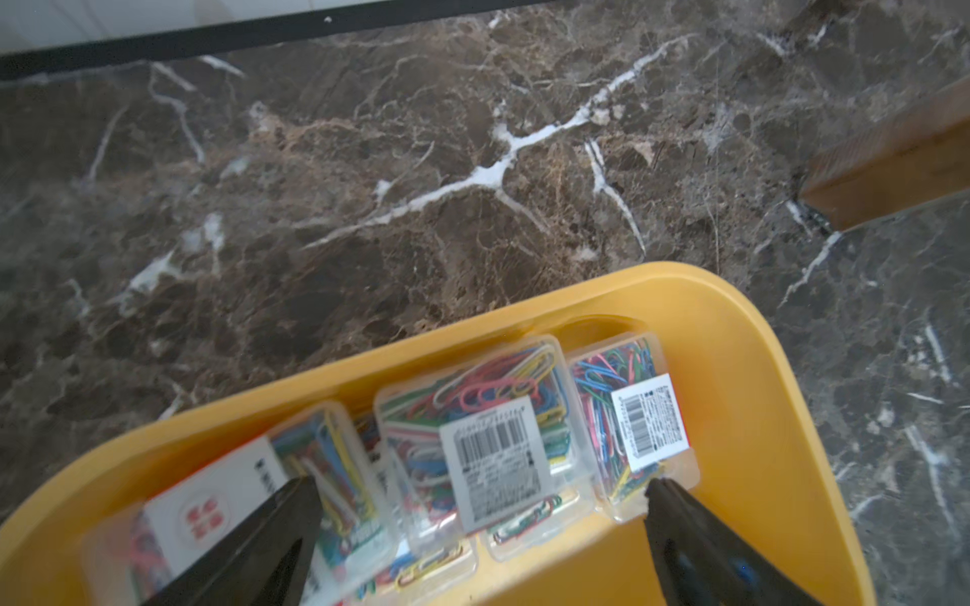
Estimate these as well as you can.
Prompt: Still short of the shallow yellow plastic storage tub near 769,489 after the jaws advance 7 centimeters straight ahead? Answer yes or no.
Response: No.

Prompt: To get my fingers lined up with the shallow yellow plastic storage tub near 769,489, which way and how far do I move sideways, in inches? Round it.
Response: Right 5 inches.

